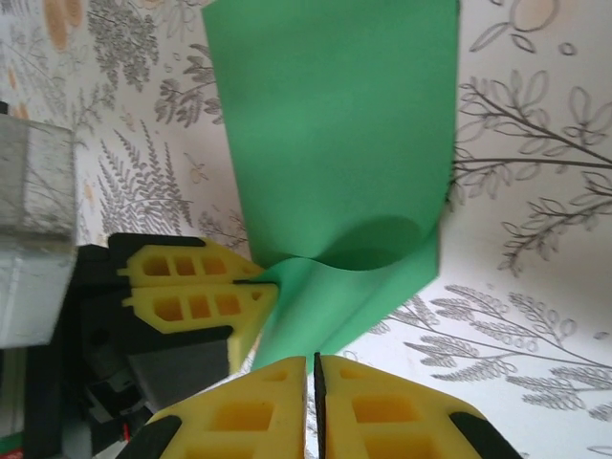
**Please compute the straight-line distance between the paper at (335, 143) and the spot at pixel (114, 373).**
11.0 cm

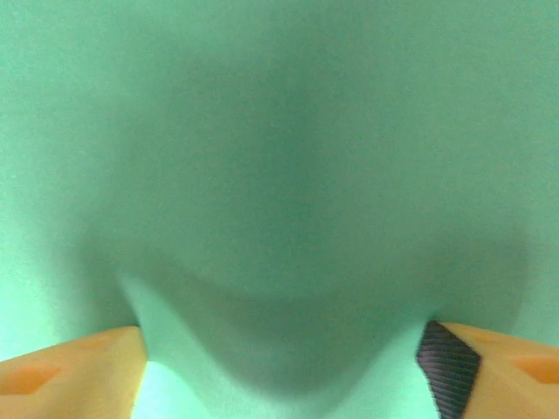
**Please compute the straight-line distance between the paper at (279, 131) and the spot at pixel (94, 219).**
4.7 cm

